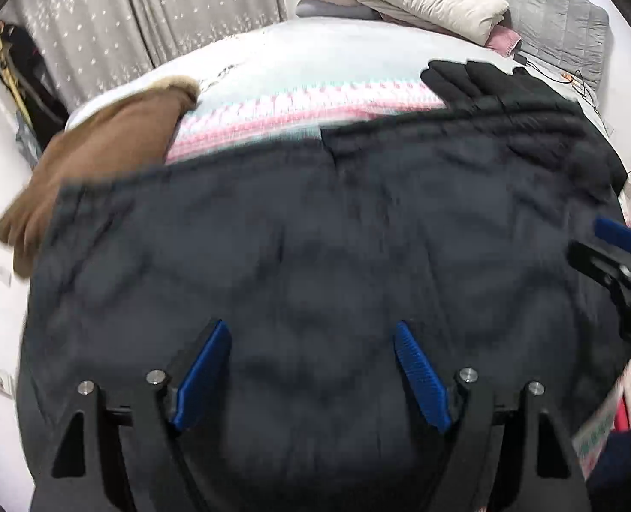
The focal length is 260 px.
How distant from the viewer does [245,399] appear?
10.0 cm

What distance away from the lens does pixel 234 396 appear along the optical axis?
0.101 m

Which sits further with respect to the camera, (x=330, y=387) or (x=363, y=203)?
(x=363, y=203)

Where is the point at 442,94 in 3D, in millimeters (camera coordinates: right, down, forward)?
(230, -290, 365)

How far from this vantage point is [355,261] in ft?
0.469

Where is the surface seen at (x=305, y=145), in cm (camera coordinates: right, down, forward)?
(-0.8, -9.6, 21.3)

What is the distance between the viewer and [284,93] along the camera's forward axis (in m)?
0.424

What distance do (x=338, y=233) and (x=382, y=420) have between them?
10.4 cm

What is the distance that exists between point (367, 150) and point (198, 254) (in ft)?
0.522

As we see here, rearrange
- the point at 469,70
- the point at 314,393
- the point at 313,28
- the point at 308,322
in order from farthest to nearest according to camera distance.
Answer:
1. the point at 313,28
2. the point at 469,70
3. the point at 308,322
4. the point at 314,393

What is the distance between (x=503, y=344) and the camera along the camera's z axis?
0.348ft

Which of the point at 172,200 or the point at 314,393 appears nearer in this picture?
the point at 314,393

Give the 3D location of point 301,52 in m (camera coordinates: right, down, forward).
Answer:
(-0.038, -0.594, 0.598)

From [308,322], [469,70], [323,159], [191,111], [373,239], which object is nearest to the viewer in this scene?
[308,322]

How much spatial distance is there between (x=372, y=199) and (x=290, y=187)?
56 millimetres

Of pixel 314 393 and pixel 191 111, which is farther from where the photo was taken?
pixel 191 111

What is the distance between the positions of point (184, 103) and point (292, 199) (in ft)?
1.364

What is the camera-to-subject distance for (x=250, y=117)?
382 millimetres

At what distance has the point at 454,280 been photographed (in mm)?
131

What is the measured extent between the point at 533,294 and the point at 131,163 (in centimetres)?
40.3

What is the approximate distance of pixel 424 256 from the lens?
0.142 metres

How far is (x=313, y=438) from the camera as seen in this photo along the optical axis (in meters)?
0.088

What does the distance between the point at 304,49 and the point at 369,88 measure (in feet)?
1.337
